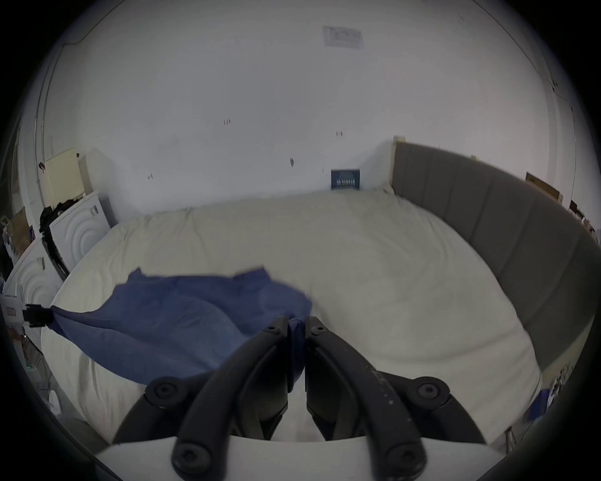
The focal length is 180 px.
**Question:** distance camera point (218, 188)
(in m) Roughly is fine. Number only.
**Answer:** 0.99

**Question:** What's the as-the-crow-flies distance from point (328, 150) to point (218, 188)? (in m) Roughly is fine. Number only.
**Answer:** 0.69

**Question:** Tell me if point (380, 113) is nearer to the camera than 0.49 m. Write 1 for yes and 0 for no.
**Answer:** 0

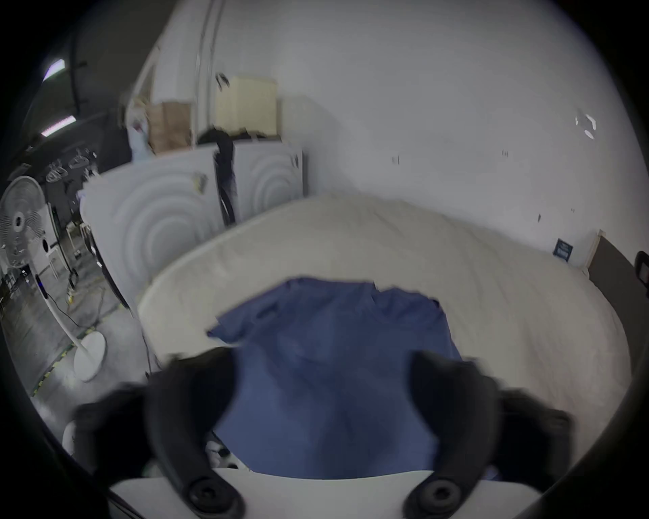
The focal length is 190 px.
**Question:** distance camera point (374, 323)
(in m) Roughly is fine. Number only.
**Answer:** 0.32

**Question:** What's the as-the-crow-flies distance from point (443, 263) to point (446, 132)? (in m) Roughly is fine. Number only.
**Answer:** 0.83

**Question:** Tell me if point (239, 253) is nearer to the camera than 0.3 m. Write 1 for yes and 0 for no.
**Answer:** 0

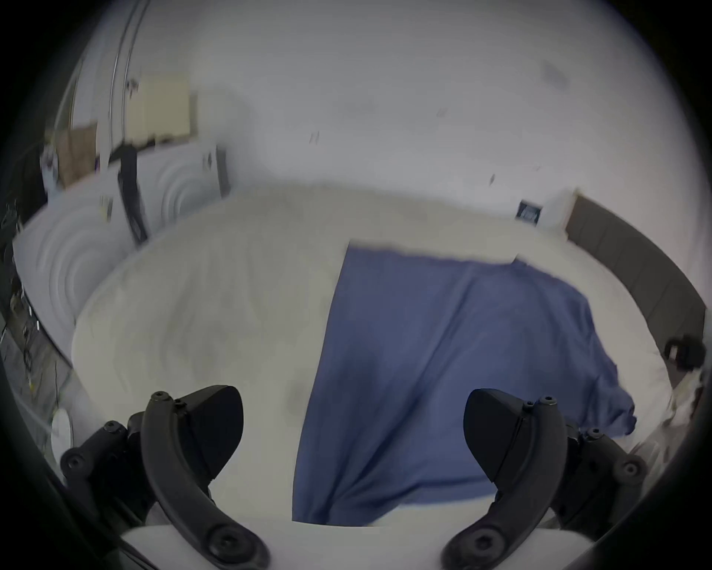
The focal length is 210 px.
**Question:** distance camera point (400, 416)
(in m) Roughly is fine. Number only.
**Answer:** 0.21

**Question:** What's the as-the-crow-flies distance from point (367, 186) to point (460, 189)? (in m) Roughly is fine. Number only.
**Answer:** 0.51

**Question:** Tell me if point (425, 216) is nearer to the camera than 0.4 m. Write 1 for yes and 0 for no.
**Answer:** 0

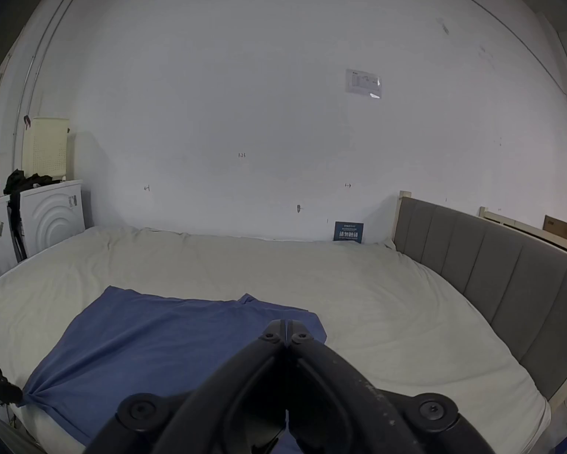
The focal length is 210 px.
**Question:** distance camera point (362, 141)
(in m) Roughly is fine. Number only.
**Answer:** 1.08

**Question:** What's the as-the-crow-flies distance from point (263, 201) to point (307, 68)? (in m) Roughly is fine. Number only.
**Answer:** 0.83

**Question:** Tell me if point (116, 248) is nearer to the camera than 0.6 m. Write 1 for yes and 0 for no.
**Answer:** 0

